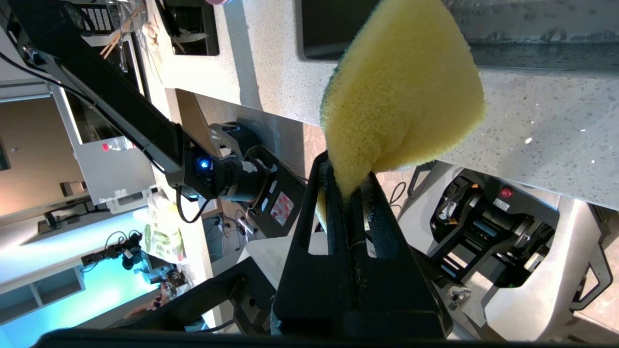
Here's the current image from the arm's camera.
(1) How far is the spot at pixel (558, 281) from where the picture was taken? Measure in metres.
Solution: 0.844m.
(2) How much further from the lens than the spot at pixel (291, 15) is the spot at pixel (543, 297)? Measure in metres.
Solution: 0.402m.
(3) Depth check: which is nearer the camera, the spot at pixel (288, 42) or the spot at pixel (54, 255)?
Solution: The spot at pixel (288, 42).
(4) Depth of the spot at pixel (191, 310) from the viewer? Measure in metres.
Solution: 0.307m.
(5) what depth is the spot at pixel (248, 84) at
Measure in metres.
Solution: 0.634m.
